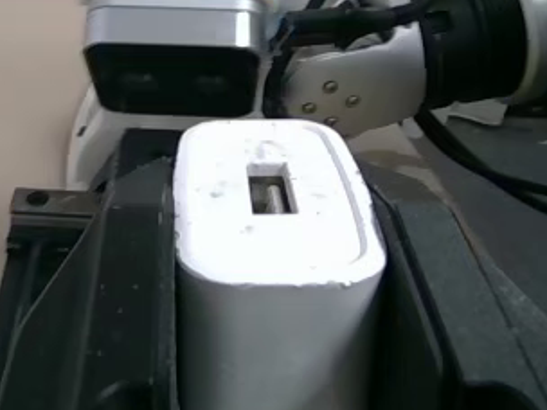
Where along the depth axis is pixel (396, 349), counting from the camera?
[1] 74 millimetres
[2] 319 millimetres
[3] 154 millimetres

[1] 74 millimetres

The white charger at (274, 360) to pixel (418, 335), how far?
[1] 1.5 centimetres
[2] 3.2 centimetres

[1] 1.5 centimetres

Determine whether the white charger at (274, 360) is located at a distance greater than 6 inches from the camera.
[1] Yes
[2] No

[2] No

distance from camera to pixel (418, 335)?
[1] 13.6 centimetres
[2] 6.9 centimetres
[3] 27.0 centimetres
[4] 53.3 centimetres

[2] 6.9 centimetres

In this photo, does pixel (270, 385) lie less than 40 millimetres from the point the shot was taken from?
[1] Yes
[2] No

[2] No

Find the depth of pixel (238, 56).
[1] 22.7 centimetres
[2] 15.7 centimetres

[2] 15.7 centimetres

